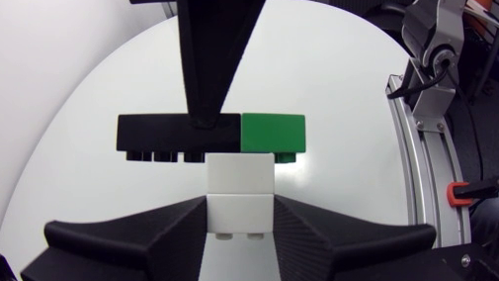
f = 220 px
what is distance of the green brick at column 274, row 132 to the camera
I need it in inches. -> 4.3
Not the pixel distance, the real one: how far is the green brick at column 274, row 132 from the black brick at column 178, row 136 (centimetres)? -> 4.7
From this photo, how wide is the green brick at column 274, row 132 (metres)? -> 0.019
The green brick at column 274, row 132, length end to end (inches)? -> 1.3
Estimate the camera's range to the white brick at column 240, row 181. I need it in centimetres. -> 10.4
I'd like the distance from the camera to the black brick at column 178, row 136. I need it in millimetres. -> 107
